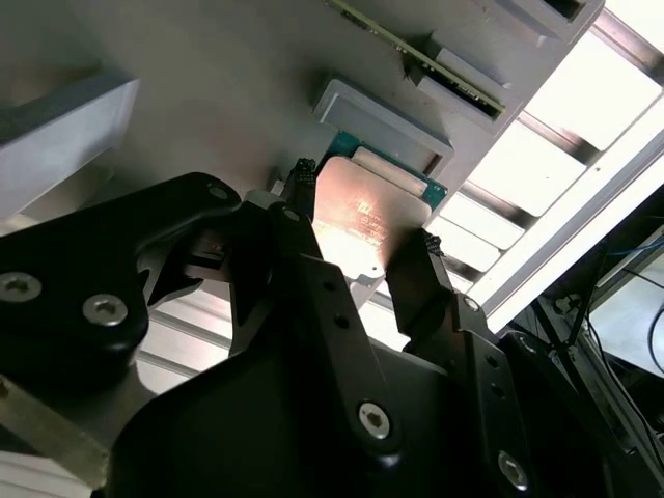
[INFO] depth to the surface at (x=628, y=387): 1.504 metres
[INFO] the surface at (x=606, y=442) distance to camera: 0.085 metres
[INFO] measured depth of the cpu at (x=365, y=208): 0.144 metres
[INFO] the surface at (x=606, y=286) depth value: 1.106 metres
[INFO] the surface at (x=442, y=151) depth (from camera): 0.166 metres
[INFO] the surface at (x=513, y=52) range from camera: 0.154 metres
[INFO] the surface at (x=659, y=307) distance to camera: 1.141 metres
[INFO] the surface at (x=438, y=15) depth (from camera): 0.149 metres
